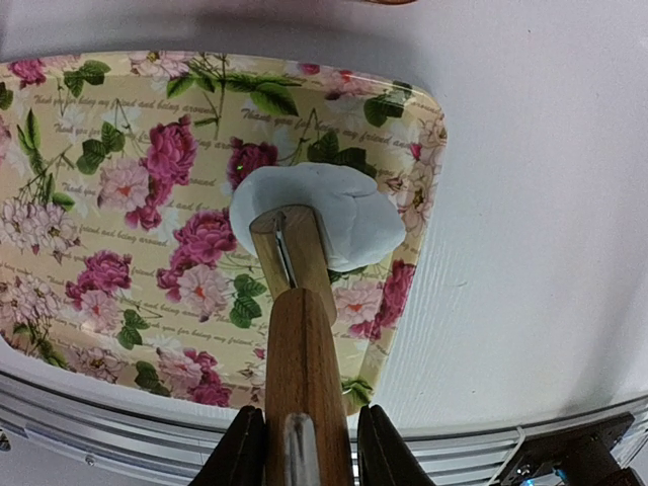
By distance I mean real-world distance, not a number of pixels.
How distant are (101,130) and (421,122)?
0.566 ft

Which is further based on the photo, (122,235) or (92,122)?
(122,235)

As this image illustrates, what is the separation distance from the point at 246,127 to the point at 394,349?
16.5 cm

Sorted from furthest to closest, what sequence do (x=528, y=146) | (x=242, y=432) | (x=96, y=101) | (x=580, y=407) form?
1. (x=580, y=407)
2. (x=528, y=146)
3. (x=96, y=101)
4. (x=242, y=432)

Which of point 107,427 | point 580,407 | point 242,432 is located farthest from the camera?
point 580,407

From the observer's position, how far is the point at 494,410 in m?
0.254

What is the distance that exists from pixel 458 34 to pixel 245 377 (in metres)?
0.247

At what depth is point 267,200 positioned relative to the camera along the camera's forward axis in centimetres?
16.2

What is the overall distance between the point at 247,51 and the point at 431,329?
0.199m

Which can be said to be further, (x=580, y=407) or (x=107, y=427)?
(x=580, y=407)

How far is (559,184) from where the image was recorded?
184mm

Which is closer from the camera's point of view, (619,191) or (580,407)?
(619,191)

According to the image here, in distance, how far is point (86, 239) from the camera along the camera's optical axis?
18.2 cm

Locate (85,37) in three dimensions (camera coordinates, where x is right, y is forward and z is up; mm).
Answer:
(-130, 143, 116)

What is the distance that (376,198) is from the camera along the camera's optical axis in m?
0.160

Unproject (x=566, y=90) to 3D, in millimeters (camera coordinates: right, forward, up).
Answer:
(154, 163, 94)

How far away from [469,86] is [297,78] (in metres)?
0.092

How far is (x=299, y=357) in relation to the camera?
10.3cm

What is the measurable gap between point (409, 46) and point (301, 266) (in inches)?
4.88

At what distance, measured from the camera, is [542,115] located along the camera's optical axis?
169 millimetres

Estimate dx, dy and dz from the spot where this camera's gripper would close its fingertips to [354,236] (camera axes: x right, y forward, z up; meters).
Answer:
(0.015, 0.065, 0.054)

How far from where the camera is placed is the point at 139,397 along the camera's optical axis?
0.234m

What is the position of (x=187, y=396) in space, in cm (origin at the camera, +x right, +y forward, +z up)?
(-9.0, 21.8, -10.7)

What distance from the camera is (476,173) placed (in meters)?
0.181

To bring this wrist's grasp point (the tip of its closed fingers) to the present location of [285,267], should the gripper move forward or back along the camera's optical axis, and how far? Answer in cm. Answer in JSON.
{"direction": "forward", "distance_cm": 4.8}

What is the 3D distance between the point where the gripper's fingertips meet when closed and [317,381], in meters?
0.012

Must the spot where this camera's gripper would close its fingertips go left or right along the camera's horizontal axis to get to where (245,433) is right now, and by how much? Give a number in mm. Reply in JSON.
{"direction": "left", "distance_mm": 19}
